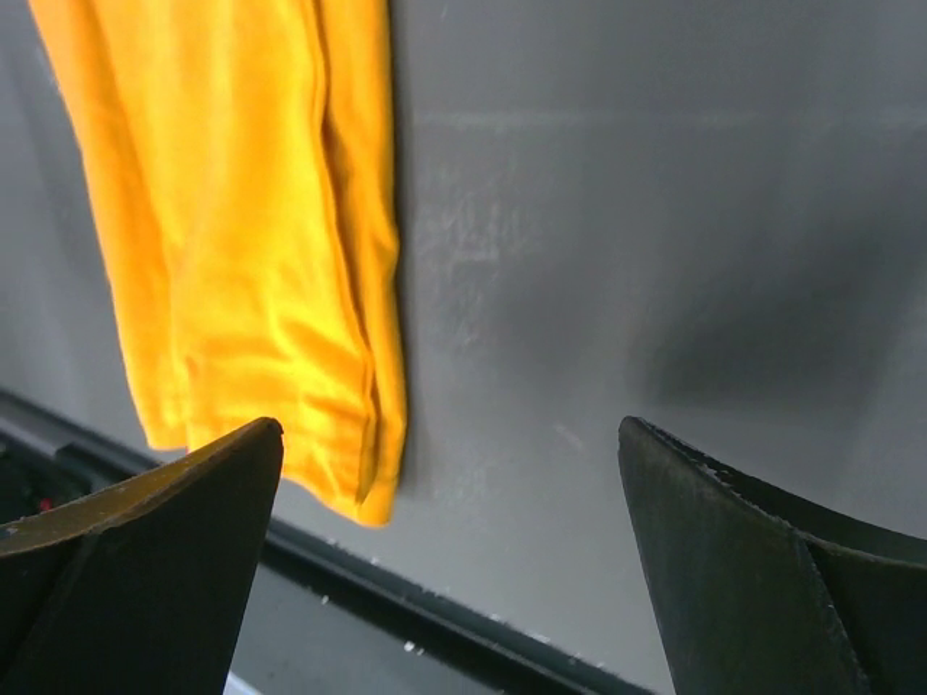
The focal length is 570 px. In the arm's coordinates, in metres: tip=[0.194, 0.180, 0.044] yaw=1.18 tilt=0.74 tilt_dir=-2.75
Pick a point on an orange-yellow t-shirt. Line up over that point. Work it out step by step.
Orange-yellow t-shirt: at (233, 119)
Going straight down, the gripper lands at: (511, 383)
Offset right in the image ≈ -0.094 m
Offset up in the image ≈ 0.077 m
Image right, in the arm's axes = (cos(yaw), sin(yaw)) = (cos(1.18), sin(1.18)) = (0.381, 0.925)
Image up, in the arm's axes = (-sin(yaw), cos(yaw)) = (-0.925, 0.381)
Move = offset right × image right + offset up × image up = -0.094 × (0.381, 0.925) + 0.077 × (-0.925, 0.381) = (-0.107, -0.058) m
Target = tip + move = (0.194, 0.180) + (-0.107, -0.058) = (0.087, 0.122) m
Length of the move = √((-0.107)² + (-0.058)²) = 0.122 m
Lined up before moving (within 0.02 m)? 0.122 ≥ 0.02, so no
